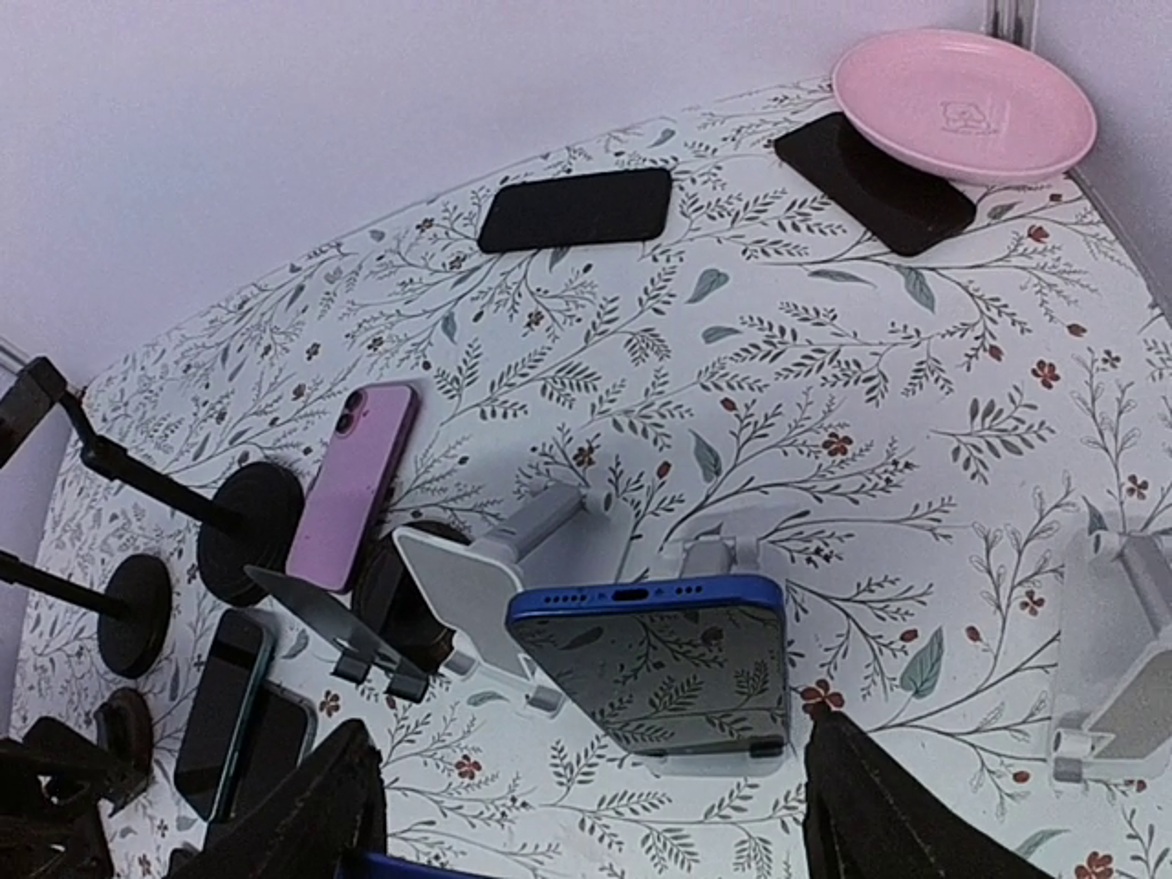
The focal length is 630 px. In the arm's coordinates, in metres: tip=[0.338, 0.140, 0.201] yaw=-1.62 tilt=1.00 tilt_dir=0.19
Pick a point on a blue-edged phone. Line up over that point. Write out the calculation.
Blue-edged phone: pixel (672, 663)
Where the gripper would land: (735, 749)
Offset right in the image ≈ -0.002 m
Offset up in the image ≈ 0.025 m
Image right, in the arm's axes = (cos(yaw), sin(yaw)) = (cos(-1.62), sin(-1.62)) = (-0.049, -0.999)
Image up, in the arm's axes = (-sin(yaw), cos(yaw)) = (0.999, -0.049)
Move = offset right × image right + offset up × image up = -0.002 × (-0.049, -0.999) + 0.025 × (0.999, -0.049) = (0.025, 0.001) m
Target = tip + move = (0.338, 0.140) + (0.025, 0.001) = (0.363, 0.141) m
Length of the move = √(0.025² + 0.001²) = 0.025 m
Lined up before the move (within 0.02 m)? 0.025 ≥ 0.02, so no
